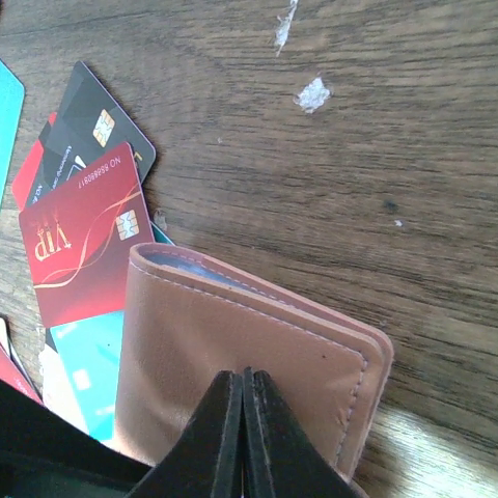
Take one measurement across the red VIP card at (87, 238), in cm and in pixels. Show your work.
Real size ~ 5.3 cm
Opposite edges: (73, 178), (105, 312)
Apparent size = sqrt((105 - 73)**2 + (312 - 178)**2) = 138 px
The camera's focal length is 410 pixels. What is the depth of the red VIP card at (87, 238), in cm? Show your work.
Depth = focal length * real size / apparent size = 410 * 5.3 / 138 = 15.7 cm
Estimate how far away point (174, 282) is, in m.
0.10
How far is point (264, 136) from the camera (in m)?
0.10
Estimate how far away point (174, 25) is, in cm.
11.8
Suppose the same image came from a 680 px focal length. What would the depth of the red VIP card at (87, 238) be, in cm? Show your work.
Depth = focal length * real size / apparent size = 680 * 5.3 / 138 = 26.1 cm
